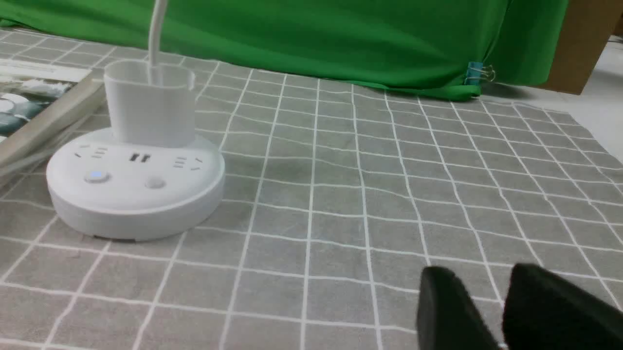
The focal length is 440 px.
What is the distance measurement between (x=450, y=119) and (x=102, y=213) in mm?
452

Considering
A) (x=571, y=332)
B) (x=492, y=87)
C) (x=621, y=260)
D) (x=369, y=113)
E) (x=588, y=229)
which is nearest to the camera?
(x=571, y=332)

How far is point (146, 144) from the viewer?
37.7 centimetres

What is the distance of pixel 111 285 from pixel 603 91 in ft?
2.855

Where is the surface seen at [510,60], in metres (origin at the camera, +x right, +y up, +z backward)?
(0.311, 0.188, -0.694)

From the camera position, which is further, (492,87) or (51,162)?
(492,87)

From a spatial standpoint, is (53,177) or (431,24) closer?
(53,177)

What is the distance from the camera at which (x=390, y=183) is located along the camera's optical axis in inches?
17.38

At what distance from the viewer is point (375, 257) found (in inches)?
13.74

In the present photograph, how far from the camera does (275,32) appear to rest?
63.2 centimetres

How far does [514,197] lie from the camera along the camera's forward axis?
455 millimetres

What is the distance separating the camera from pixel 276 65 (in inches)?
25.31

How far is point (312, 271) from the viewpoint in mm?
326

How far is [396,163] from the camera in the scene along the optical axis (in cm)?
47.7

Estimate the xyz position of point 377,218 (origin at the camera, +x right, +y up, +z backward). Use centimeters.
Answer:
(5.8, -3.5, -39.0)

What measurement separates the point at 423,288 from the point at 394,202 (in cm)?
30.4

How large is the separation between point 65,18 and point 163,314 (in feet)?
2.021

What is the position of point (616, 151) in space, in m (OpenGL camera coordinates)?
(0.409, 0.038, -0.594)

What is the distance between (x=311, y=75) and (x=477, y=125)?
242 mm

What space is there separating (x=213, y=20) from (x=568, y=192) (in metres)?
0.504

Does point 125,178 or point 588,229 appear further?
point 588,229

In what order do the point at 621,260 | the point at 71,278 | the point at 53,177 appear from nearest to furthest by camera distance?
the point at 71,278
the point at 53,177
the point at 621,260

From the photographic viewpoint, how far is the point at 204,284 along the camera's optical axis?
30.0 cm
